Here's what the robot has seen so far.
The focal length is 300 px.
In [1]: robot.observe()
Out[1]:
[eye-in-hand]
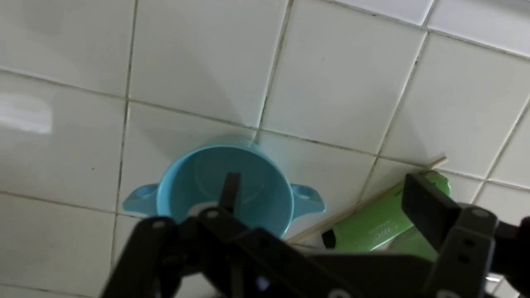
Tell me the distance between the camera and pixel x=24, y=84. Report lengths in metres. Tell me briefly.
0.239 m, roughly.
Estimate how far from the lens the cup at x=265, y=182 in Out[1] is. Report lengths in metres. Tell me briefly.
Depth: 0.272 m.
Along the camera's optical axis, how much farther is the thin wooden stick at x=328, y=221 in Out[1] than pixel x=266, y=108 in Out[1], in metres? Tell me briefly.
0.043 m.
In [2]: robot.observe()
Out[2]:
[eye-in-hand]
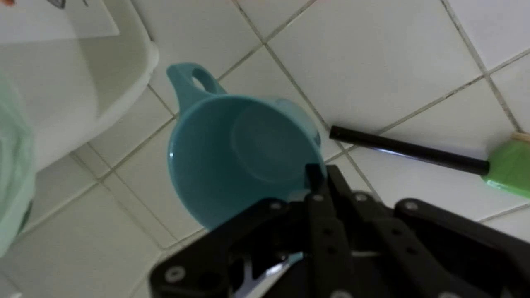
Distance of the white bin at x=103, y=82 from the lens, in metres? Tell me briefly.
0.202 m or so.
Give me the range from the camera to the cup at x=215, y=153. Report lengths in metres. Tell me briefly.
0.214 m, roughly.
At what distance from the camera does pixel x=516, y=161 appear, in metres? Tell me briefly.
Roughly 0.212 m from the viewpoint.
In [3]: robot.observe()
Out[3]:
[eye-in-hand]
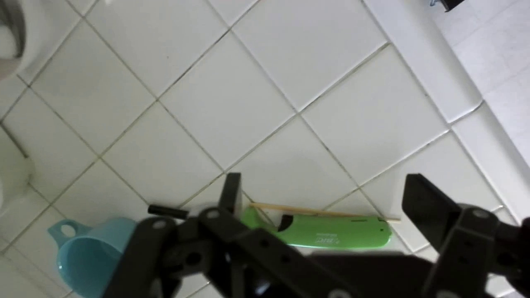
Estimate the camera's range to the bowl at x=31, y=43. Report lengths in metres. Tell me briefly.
Roughly 0.323 m.
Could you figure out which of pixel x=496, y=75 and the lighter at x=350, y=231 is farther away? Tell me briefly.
It would be pixel x=496, y=75.
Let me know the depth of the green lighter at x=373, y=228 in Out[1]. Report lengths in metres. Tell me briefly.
0.277 m from the camera.
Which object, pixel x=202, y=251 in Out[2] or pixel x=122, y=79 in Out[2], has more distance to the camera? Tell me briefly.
Pixel x=122, y=79 in Out[2] is the more distant one.
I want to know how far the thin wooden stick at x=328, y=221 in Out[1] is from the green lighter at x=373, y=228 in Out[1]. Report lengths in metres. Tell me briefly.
approx 0.042 m
